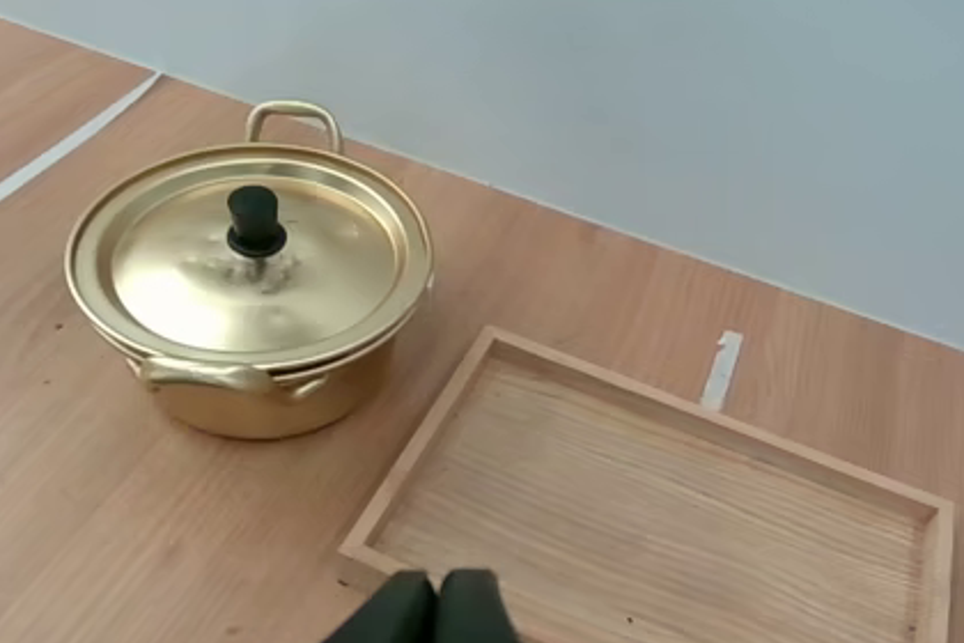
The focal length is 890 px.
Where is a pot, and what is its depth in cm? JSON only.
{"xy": [253, 274], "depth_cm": 41.4}
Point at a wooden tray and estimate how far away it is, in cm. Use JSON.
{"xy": [728, 579], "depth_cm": 41.5}
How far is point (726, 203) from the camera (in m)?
0.555
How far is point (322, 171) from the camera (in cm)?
48.0
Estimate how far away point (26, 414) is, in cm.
43.3
